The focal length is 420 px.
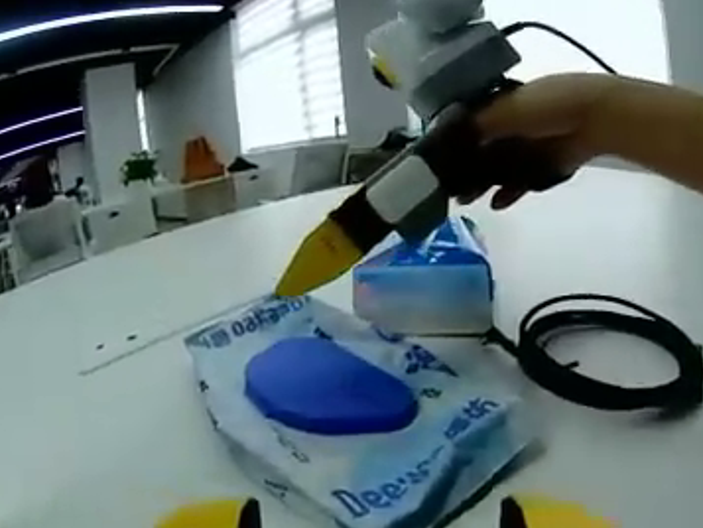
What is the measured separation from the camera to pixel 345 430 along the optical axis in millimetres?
188

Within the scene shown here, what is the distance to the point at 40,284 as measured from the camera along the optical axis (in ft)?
2.157

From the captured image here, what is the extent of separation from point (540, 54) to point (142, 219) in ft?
9.375

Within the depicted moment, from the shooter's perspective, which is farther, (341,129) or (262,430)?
(341,129)

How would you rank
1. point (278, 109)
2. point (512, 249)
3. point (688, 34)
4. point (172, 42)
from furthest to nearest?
1. point (172, 42)
2. point (278, 109)
3. point (688, 34)
4. point (512, 249)

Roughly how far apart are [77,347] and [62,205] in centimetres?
224.2

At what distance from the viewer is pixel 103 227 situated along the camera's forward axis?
7.775 feet

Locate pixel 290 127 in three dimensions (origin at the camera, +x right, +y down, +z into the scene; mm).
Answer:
(-590, -1296, 3797)

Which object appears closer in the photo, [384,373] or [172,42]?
[384,373]

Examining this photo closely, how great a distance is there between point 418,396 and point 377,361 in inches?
1.76

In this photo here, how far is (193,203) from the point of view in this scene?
3.072m

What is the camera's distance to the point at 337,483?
0.146 meters

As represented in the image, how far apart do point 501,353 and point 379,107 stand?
118.34 inches

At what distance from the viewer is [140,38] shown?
4062mm

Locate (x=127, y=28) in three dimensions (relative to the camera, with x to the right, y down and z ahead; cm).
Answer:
(-255.7, -268.1, 365.9)

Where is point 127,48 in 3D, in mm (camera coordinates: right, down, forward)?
(-2766, -2667, 4073)

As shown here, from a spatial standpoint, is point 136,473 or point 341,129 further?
point 341,129

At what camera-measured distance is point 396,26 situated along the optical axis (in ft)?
0.647

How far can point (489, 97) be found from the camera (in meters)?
0.193

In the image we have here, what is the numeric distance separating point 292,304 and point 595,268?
31.1 cm

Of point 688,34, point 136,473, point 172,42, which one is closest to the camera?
point 136,473

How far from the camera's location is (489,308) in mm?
282

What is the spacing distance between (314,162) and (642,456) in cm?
261.3
